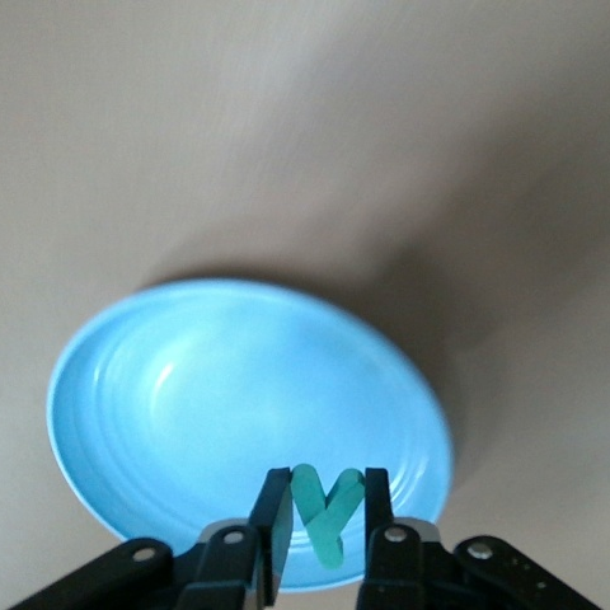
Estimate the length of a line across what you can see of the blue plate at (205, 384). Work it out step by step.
True size ≈ 18.5 cm
Edges: (50, 433), (427, 386)
Apparent size = √((427 - 50)² + (433 - 386)²) = 380 px
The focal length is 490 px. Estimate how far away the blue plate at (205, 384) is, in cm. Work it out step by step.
Distance from the camera = focal length · true size / apparent size = 490 · 18.5 / 380 = 23.9 cm
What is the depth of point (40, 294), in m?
0.24
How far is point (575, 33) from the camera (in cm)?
17.4
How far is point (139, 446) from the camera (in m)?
0.27
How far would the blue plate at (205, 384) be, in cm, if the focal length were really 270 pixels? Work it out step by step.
Distance from the camera = focal length · true size / apparent size = 270 · 18.5 / 380 = 13.1 cm
